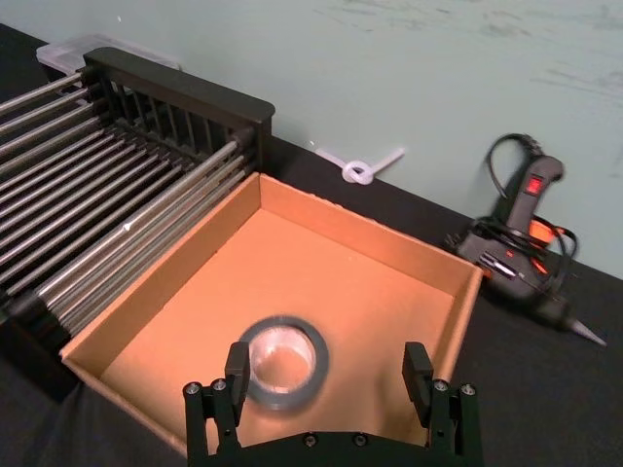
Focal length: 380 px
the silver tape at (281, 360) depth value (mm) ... 262
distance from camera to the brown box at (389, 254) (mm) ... 313
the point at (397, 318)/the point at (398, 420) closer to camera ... point at (398, 420)
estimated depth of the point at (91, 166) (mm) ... 381
